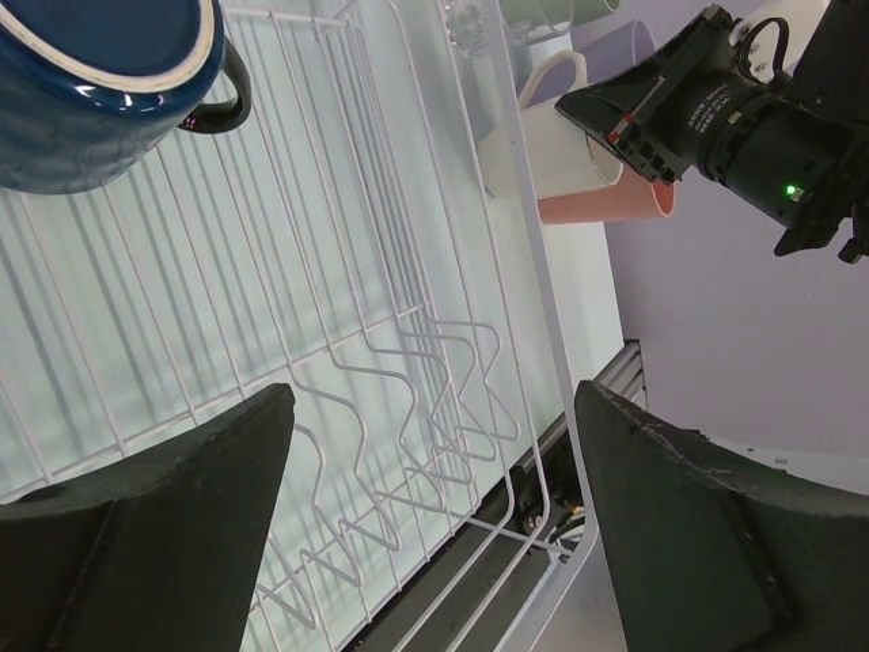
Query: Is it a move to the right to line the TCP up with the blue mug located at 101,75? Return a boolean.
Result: false
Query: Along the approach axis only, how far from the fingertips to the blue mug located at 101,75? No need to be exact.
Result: Still 0.07 m.
